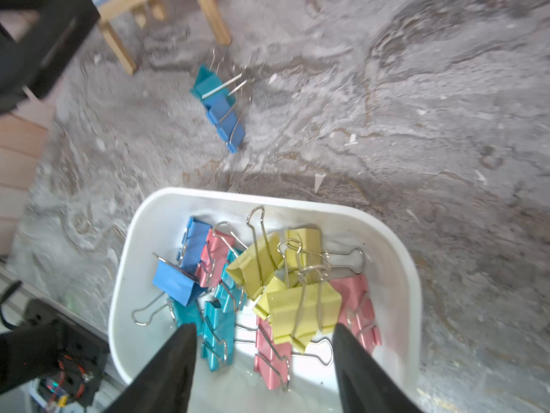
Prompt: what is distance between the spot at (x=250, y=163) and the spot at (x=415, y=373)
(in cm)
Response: approx. 21.7 cm

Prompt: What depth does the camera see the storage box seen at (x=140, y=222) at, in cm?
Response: approx. 22.4 cm

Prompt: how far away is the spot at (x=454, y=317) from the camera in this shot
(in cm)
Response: approx. 17.9 cm

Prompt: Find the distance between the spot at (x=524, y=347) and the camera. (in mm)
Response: approx. 165 mm

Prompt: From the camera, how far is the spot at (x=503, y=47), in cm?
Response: approx. 19.9 cm

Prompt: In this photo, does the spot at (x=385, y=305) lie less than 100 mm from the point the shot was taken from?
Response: no

